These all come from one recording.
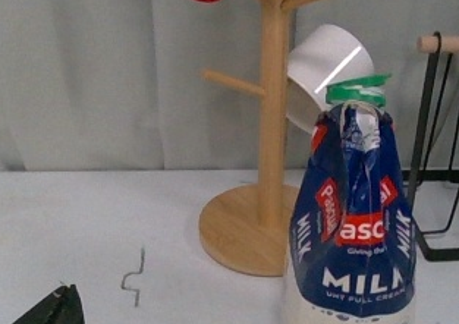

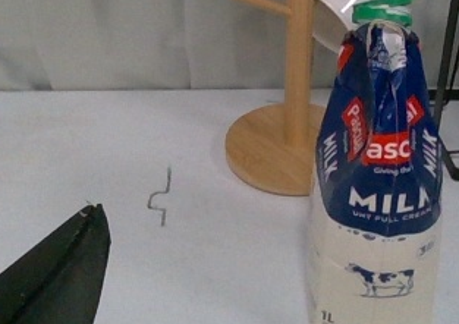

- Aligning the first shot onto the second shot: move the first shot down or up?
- Up
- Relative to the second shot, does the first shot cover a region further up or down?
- Up
